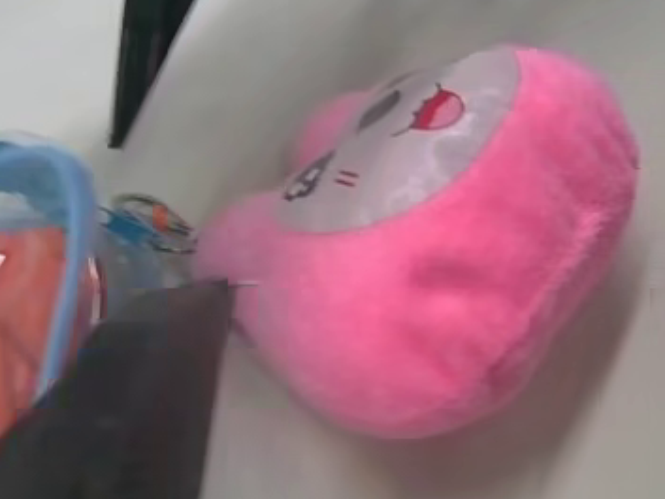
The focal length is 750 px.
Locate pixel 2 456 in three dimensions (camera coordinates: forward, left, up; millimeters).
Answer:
(66, 28, -18)

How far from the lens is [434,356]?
0.456ft

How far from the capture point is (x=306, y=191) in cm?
17.1

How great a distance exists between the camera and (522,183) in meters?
0.14

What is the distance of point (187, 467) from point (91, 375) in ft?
0.06

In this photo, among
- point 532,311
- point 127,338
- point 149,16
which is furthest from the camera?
point 149,16

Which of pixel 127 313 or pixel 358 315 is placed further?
pixel 358 315

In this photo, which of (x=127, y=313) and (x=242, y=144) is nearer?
(x=127, y=313)

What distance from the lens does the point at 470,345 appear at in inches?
5.43

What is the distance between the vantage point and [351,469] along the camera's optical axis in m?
0.18

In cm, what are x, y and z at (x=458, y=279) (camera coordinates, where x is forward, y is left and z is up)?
(13.9, -2.4, -0.6)

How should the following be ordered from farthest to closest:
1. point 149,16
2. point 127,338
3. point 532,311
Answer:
point 149,16 > point 532,311 > point 127,338

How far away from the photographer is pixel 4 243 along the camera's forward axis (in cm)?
20.7

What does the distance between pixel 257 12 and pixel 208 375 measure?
0.737ft

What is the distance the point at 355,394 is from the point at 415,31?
6.49 inches

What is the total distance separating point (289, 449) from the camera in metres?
0.18

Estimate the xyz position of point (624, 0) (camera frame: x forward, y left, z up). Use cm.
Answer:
(26.1, -10.6, 9.1)

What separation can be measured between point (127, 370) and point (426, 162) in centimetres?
8.8

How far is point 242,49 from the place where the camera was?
0.28m

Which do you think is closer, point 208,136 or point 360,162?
point 360,162

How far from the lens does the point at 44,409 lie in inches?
2.72

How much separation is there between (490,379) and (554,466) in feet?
0.15

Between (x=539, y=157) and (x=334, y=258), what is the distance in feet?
0.15
